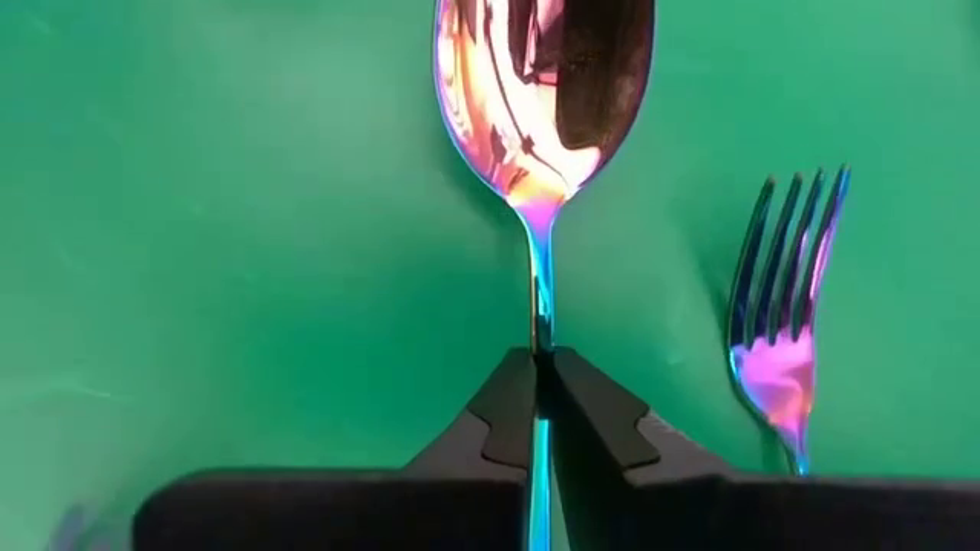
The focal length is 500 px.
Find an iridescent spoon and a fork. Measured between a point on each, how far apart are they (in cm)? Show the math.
Iridescent spoon: pixel (542, 60), depth ≈ 10.2 cm
Fork: pixel (770, 311), depth ≈ 12.4 cm
Difference in the image plane ≈ 8.0 cm
Depth difference = 12.4 - 10.2 = 2.2 cm
Total distance = √(difference in the image plane² + depth difference²) = √(8.0² + 2.2²) = 8.3 cm
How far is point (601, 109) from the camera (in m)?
0.105
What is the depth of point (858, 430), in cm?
13.1
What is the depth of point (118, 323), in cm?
11.5
